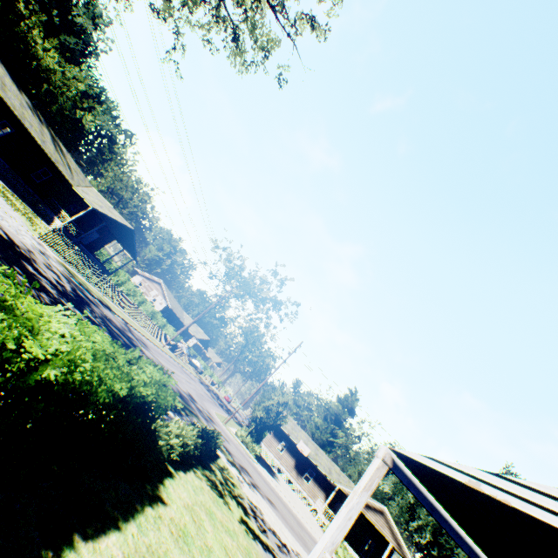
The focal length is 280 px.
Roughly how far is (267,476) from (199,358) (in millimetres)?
52926

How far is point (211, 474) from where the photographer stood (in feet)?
37.1

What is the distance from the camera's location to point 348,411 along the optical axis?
54.3 meters

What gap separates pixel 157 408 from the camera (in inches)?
213

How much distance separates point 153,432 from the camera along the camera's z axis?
235 inches

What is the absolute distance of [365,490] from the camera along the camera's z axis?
611 cm

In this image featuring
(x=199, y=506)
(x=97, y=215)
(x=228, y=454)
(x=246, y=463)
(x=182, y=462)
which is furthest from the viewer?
(x=97, y=215)

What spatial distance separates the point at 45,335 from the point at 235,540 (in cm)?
915

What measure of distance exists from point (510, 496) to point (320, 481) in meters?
41.7

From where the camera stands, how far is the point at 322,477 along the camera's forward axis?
3809cm

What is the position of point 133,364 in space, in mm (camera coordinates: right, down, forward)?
(-2719, 1609, 5227)

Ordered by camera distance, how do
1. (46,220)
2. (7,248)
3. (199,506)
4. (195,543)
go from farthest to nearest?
(46,220) > (7,248) > (199,506) > (195,543)

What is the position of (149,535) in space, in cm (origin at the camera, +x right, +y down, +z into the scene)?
(-237, 469, 510)

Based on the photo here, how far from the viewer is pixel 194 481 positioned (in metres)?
9.13

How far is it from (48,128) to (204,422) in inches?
1388

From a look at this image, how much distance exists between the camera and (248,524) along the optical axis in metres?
10.5

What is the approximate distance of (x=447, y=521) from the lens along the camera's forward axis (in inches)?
257

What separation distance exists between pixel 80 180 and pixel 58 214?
7.16m

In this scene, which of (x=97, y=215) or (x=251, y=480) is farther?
(x=97, y=215)

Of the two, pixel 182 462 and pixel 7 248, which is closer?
pixel 182 462

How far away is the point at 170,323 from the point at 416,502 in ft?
198

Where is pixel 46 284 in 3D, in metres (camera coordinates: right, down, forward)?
(-9.80, 0.24, 11.77)

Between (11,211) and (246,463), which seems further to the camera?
(246,463)
